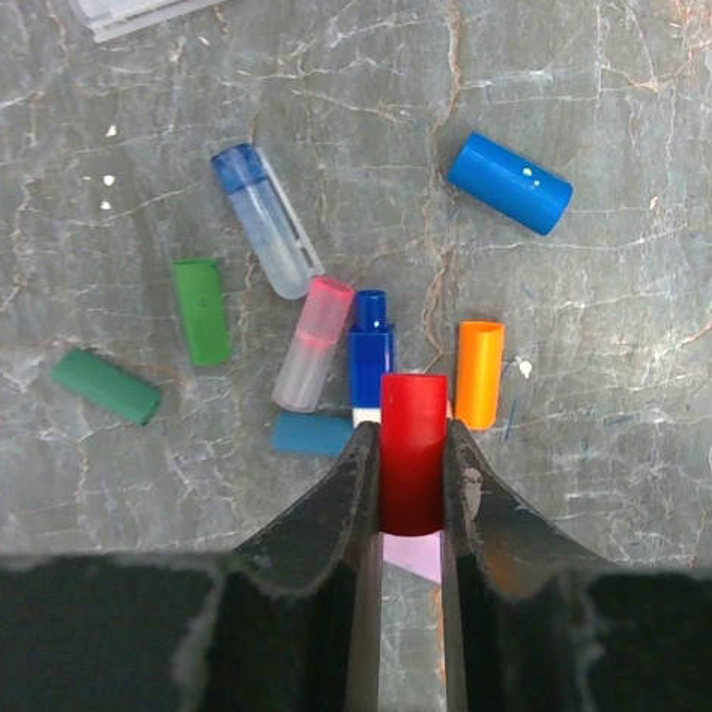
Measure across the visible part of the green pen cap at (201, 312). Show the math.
Actual span ≈ 3.1 cm
Edges: (194, 259), (209, 363)
Apparent span = sqrt((209 - 194)^2 + (363 - 259)^2) = 105 px
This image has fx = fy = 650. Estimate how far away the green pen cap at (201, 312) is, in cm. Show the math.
Depth = focal length * actual span / apparent span = 650 * 3.1 / 105 = 19.2 cm
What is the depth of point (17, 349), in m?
0.201
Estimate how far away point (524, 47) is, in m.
0.169
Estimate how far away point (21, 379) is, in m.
0.204
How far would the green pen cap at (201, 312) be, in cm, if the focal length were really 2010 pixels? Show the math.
Depth = focal length * actual span / apparent span = 2010 * 3.1 / 105 = 59.3 cm
